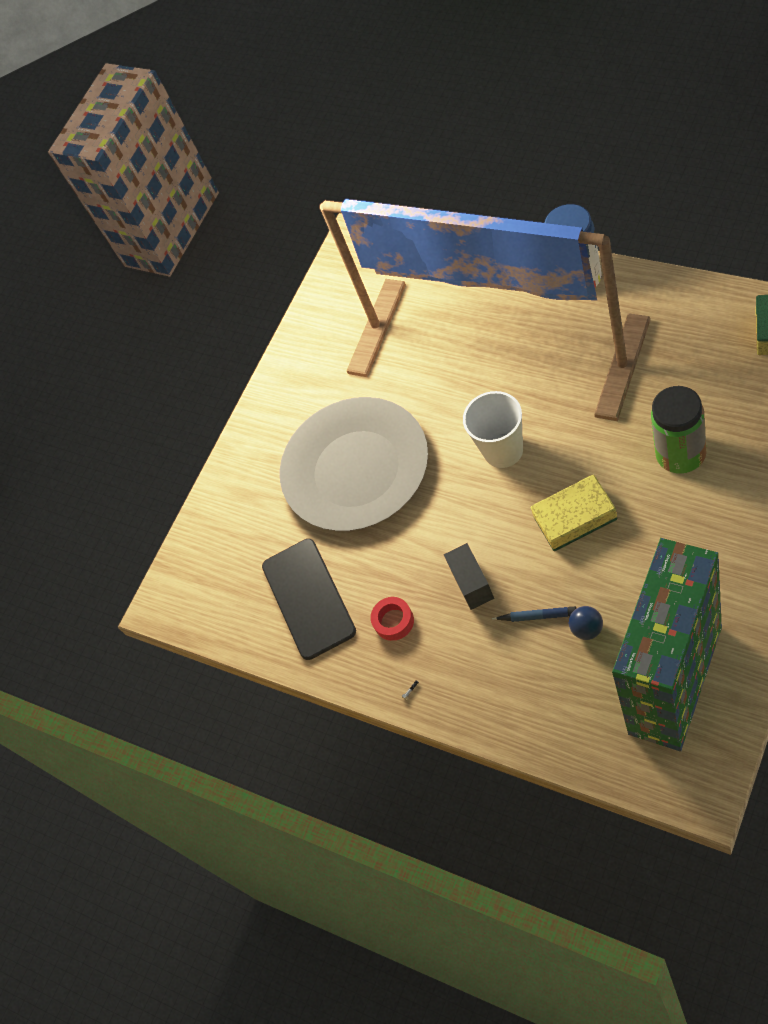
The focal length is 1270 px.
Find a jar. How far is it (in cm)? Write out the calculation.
Position in the image: (678, 429)
Edge pixels: (653, 431), (704, 428)
Span in pixels = √((704 − 653)² + (431 − 428)²) = 51 px
Actual span ≈ 5.9 cm
Depth = focal length × actual span ÷ span in pixels = 1270 × 5.9 ÷ 51 = 146.9 cm
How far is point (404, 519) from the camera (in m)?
1.627
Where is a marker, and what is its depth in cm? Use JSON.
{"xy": [537, 614], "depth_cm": 150.8}
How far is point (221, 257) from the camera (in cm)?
306.9
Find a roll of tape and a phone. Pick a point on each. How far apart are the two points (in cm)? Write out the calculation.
Roll of tape: pixel (387, 607), depth ≈ 156.2 cm
Phone: pixel (308, 599), depth ≈ 159.8 cm
Gap across the image ≈ 10.0 cm
Depth gap = 159.8 − 156.2 = 3.6 cm
Total distance = √(gap across the image² + depth gap²) = √(10.0² + 3.6²) = 10.6 cm
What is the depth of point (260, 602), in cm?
162.2
